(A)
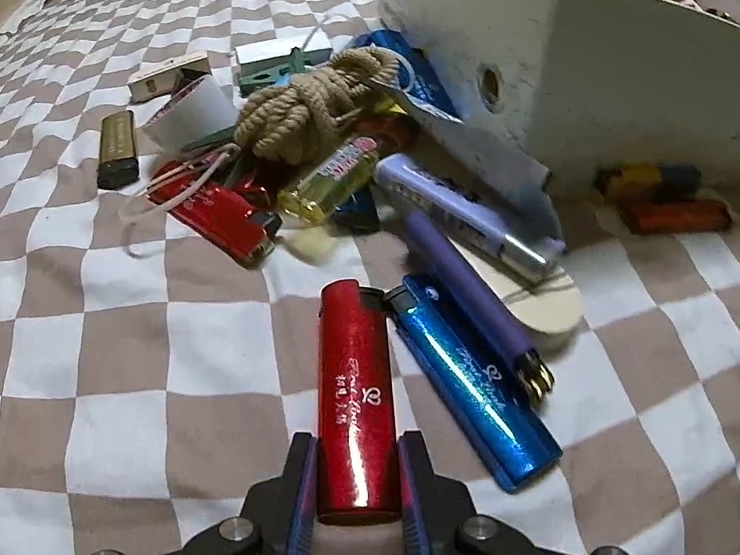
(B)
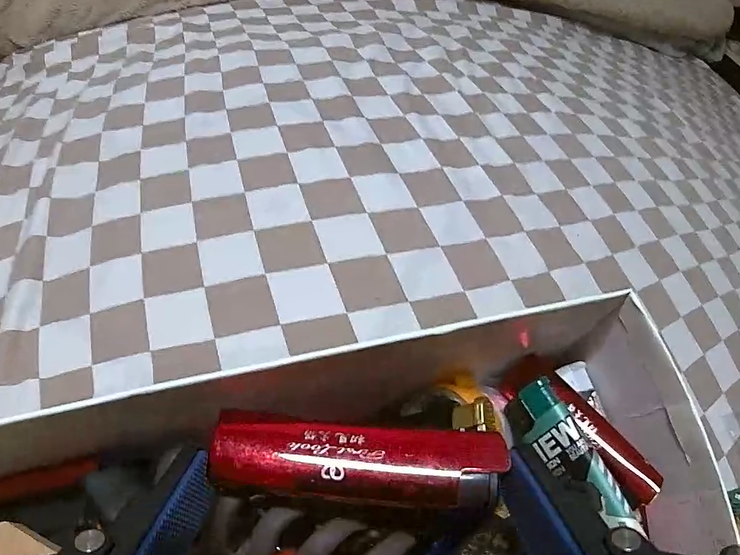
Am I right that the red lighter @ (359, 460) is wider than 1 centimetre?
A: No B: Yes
B
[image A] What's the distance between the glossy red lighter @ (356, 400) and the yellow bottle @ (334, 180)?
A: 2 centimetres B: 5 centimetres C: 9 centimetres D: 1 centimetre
C
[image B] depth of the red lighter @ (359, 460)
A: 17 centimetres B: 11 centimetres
B
